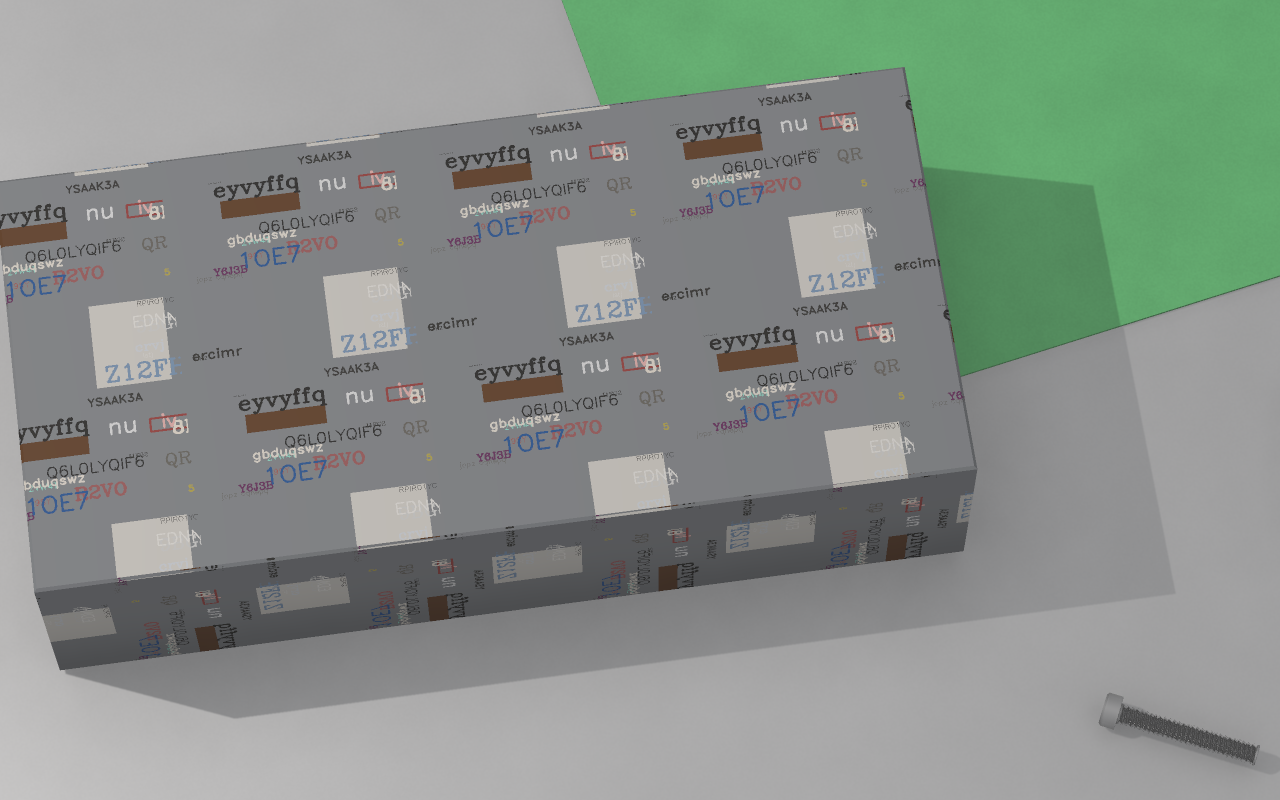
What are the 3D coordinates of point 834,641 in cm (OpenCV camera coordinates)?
(5.3, 6.6, 131.6)

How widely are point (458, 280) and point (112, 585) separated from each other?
12.4 cm

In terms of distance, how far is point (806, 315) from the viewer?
1285 millimetres

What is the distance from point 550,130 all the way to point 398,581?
0.425 feet

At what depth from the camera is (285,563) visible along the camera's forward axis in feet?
4.14

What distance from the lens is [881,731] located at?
1.31 metres

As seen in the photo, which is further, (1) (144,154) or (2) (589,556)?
(1) (144,154)

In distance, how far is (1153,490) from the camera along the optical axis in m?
1.33

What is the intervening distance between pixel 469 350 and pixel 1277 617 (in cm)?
23.4

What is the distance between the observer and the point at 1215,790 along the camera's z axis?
4.262ft

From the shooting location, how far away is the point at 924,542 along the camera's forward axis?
131.4cm

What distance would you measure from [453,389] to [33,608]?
13.8 cm

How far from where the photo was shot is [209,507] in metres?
1.26

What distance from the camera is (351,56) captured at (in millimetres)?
1386

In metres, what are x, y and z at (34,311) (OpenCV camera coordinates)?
(-0.161, -0.024, 1.286)

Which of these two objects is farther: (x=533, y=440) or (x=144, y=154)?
(x=144, y=154)
